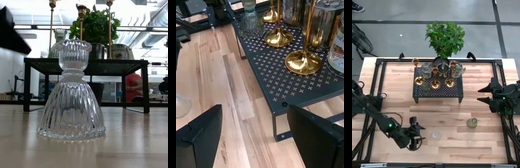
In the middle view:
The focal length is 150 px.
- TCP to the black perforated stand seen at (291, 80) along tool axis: 16.5 cm
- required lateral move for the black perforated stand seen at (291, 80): right
